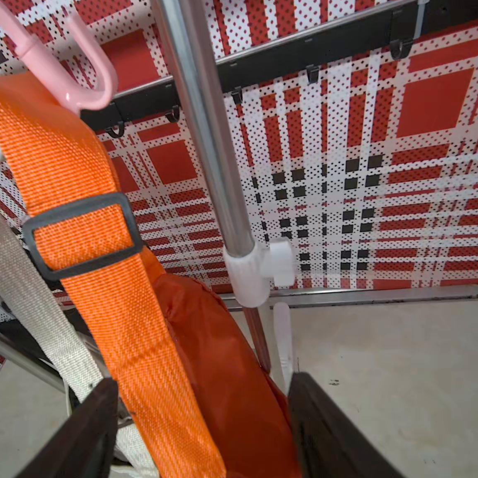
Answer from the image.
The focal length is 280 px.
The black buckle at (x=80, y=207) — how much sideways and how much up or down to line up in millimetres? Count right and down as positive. [-57, -43]
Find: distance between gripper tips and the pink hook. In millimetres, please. 143
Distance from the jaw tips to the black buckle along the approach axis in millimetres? 59
